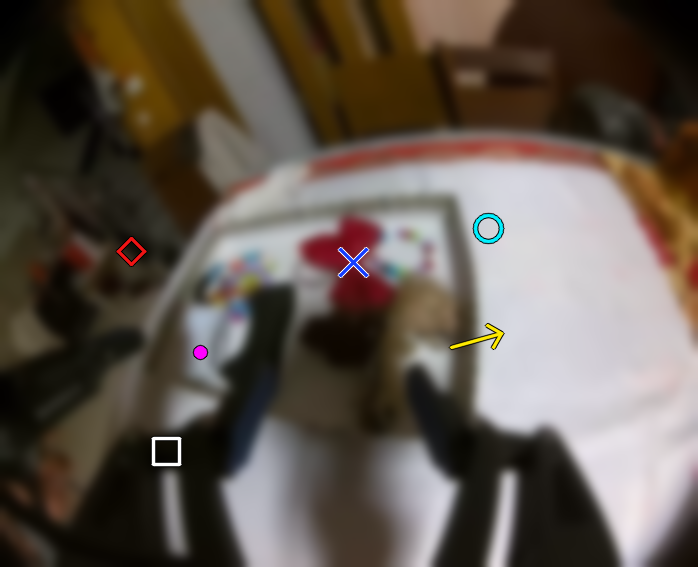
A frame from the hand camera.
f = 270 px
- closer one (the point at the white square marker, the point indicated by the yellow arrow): point at the white square marker
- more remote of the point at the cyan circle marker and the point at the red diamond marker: point at the red diamond marker
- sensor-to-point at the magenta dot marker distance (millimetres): 233
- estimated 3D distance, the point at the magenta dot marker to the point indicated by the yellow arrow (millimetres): 273
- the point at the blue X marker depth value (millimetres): 251
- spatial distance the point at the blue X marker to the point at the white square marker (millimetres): 219
